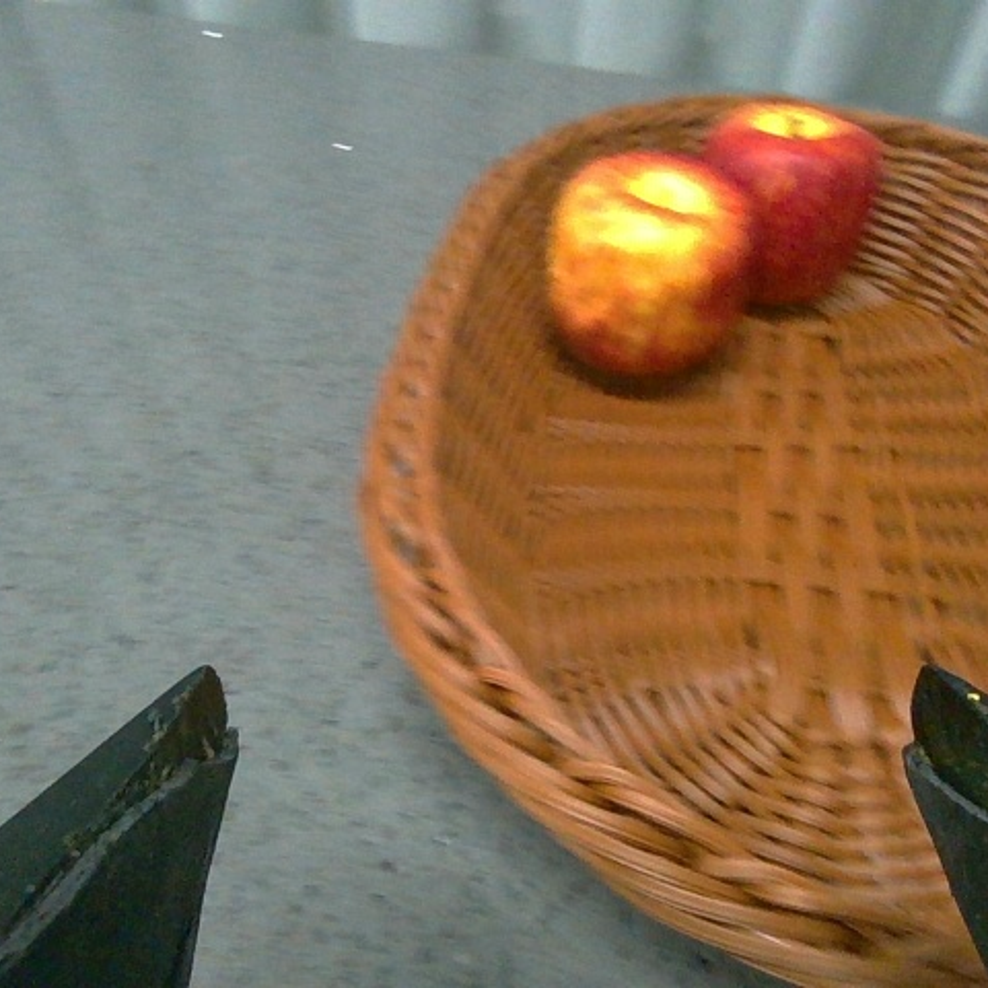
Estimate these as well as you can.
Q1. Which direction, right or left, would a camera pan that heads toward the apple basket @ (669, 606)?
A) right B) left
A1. A) right

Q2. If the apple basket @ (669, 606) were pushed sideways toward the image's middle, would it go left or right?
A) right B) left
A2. B) left

